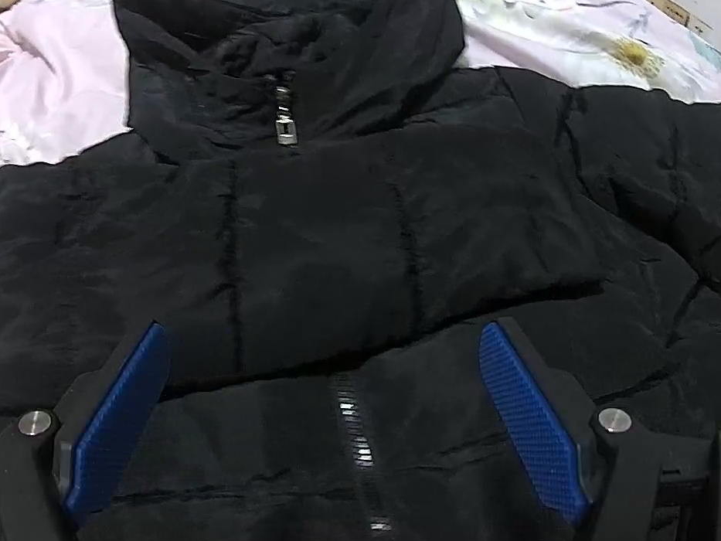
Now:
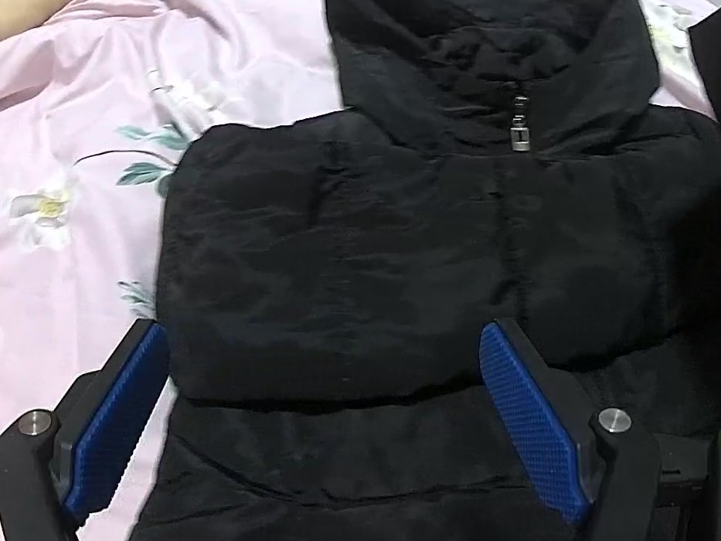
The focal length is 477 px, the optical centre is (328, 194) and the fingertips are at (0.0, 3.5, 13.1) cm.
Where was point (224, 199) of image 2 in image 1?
out of view
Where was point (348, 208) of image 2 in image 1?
[84, 229]
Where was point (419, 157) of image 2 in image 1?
[164, 170]
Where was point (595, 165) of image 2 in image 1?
[348, 146]
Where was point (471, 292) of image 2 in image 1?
[175, 300]
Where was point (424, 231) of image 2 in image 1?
[143, 243]
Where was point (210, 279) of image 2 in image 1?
out of view
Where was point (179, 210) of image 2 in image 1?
out of view
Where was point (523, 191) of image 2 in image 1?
[253, 189]
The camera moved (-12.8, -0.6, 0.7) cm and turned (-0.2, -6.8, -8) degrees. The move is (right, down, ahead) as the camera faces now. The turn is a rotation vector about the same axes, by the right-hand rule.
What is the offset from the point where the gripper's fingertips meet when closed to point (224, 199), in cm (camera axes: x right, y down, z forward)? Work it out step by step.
In image 1: out of view, so can't triangulate
Estimated depth ≈ 26.5 cm
Right of the camera = (x − centre x) × depth / focal length = (224 − 328) × 26.5 / 477 = -5.8 cm
Down from the camera = (y − centre y) × depth / focal length = (199 − 194) × 26.5 / 477 = 0.3 cm
Offset = (right, down, depth) − fingertips = (-5.8, 0.3, 26.5) − (0.0, 3.5, 13.1) = (-5.8, -3.2, 13.4) cm
Between the fingers? no
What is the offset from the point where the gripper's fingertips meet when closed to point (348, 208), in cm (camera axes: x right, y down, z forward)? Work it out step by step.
In image 1: (84, 229)
Lens distortion: too large to triangulate
Estimated depth ≈ 26.9 cm
Right of the camera = (x − centre x) × depth / focal length = (348 − 328) × 26.9 / 477 = 1.1 cm
Down from the camera = (y − centre y) × depth / focal length = (208 − 194) × 26.9 / 477 = 0.8 cm
Offset = (right, down, depth) − fingertips = (1.1, 0.8, 26.9) − (0.0, 3.5, 13.1) = (1.1, -2.7, 13.8) cm
Between the fingers? no
